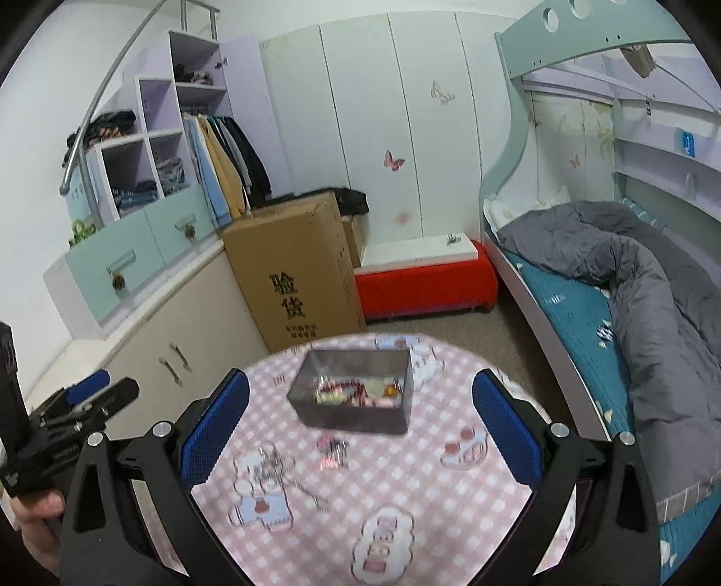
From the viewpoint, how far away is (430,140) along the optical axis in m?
1.364

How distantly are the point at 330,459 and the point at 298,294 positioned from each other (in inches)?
35.00

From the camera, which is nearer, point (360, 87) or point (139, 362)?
point (139, 362)

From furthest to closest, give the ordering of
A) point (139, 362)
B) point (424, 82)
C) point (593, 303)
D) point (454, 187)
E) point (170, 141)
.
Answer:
1. point (454, 187)
2. point (424, 82)
3. point (170, 141)
4. point (593, 303)
5. point (139, 362)

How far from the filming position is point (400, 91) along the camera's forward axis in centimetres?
122.7

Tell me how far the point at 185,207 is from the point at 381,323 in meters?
1.229

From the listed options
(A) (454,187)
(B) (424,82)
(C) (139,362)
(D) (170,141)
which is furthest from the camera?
(A) (454,187)

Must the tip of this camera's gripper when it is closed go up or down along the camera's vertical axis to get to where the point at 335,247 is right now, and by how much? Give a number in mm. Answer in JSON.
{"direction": "up", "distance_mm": 225}

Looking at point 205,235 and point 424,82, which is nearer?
point 205,235

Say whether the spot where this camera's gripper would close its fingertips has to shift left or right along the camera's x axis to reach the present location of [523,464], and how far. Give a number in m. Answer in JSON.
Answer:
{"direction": "right", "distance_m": 0.048}

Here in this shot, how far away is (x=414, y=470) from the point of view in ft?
0.868

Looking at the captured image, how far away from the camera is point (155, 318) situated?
692mm

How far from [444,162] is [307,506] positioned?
1.633 meters

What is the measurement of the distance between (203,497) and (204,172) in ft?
3.996

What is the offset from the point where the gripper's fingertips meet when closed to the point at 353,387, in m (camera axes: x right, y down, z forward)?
(-0.009, 0.099, 0.258)

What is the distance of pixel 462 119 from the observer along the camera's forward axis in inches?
49.88

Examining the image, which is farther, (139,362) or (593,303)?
(593,303)

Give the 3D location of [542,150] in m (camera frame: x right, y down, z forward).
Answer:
(1.111, -0.870, 1.256)

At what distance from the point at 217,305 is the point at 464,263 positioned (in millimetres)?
1184

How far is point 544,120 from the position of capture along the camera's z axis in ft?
3.777

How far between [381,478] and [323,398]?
0.484 ft

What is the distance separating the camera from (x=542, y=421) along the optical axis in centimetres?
6.8

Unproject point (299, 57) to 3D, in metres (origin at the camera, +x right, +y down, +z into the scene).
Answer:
(-0.347, -1.361, 1.142)

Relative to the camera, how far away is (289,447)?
319 mm

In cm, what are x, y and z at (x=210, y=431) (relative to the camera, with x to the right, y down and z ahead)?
(-4.8, 4.4, 7.3)

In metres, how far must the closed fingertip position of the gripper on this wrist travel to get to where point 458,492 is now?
0.226

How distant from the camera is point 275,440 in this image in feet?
1.088
